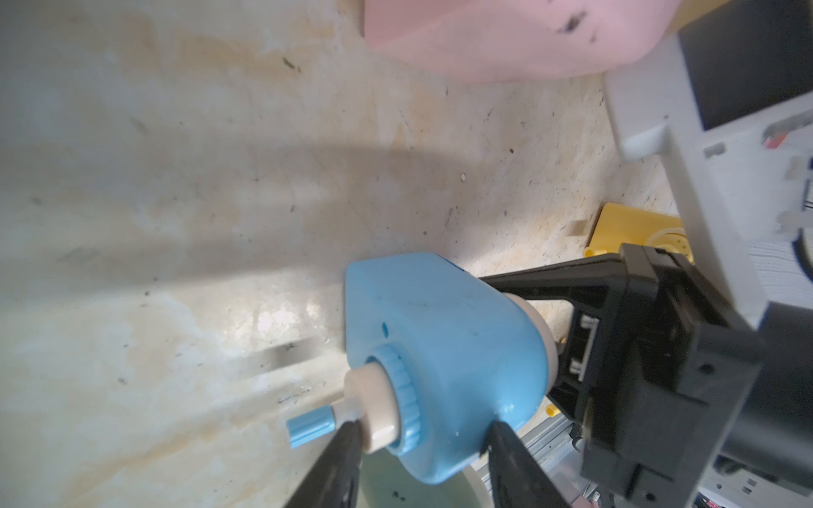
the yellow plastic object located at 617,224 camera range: 0.24 m
